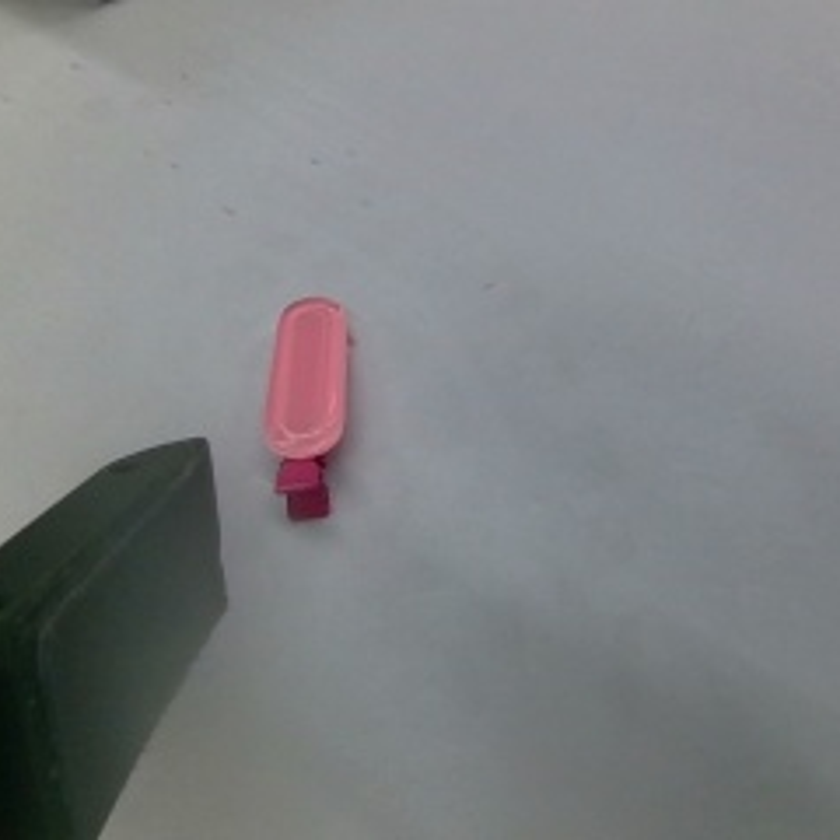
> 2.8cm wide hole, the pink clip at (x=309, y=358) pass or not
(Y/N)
Y.
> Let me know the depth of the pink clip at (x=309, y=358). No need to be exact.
Roughly 6in.
